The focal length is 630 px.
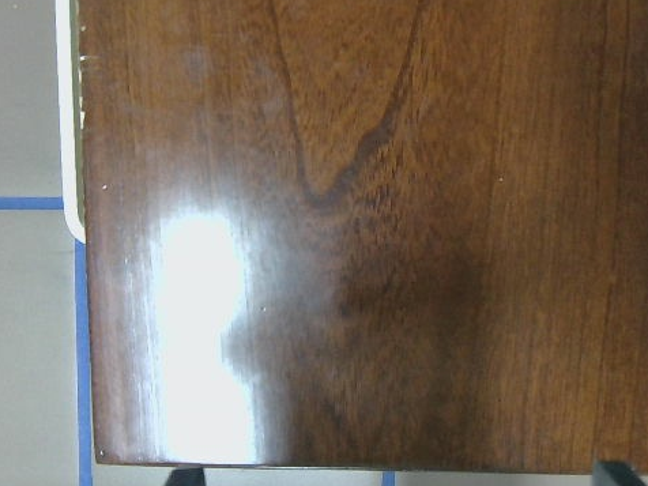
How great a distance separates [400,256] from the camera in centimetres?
26.6

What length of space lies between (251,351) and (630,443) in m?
0.17

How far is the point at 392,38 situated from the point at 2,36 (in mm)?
356

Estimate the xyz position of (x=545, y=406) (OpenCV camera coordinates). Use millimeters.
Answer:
(95, 71, 269)

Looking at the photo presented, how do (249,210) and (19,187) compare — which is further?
(19,187)

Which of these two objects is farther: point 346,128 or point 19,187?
point 19,187

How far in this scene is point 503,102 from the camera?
258 mm

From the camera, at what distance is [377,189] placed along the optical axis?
0.866 feet

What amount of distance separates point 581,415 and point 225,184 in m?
0.18

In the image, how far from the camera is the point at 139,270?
272 millimetres

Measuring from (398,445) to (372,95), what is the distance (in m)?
0.15

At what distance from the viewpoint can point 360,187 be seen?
26.4 cm

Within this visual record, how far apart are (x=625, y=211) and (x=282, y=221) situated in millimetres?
143

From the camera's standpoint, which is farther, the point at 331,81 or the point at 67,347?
the point at 67,347

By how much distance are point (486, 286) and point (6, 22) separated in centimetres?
41.5

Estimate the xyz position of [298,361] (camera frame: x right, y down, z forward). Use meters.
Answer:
(-0.011, 0.051, 0.272)

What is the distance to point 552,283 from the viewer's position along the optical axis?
0.864 feet

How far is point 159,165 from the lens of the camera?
10.52 inches

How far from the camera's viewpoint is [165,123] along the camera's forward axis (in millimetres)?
265

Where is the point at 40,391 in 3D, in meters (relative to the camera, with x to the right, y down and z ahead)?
(-0.225, 0.118, 0.506)

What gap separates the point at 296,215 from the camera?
26.7 cm
